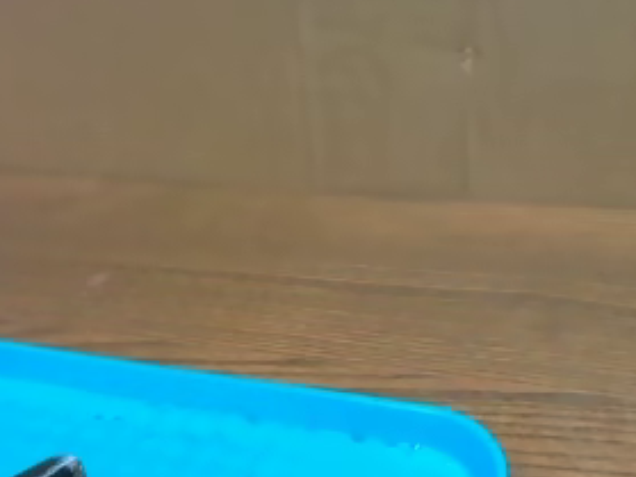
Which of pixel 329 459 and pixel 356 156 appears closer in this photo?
pixel 329 459

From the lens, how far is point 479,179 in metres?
0.64

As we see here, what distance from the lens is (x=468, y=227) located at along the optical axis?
596mm

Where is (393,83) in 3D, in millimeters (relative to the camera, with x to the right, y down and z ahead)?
(66, -133, 635)

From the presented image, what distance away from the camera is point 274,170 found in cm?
72.2

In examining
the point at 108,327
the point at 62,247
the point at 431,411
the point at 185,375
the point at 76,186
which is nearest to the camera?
the point at 431,411

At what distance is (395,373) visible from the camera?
1.414 ft

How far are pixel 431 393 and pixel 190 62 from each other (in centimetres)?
43.2

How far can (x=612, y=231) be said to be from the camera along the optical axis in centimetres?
55.9

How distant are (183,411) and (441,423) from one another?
145mm

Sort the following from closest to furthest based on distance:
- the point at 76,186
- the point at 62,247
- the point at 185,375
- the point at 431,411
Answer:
1. the point at 431,411
2. the point at 185,375
3. the point at 62,247
4. the point at 76,186

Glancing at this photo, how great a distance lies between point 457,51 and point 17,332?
38.5cm

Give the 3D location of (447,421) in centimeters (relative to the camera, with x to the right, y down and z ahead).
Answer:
(6.5, 9.0, 36.2)

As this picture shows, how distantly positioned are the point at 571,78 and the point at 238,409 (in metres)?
0.36

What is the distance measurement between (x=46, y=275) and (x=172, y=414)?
23.8 centimetres

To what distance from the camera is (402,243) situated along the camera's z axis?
0.58m

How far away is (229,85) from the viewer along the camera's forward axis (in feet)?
2.31

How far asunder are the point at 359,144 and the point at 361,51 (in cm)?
8.5

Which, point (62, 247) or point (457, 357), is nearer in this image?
point (457, 357)

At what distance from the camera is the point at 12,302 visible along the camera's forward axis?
0.58 m

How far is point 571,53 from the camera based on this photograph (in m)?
0.56

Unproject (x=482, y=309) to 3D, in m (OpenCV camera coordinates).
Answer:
(0.109, 0.047, 0.480)
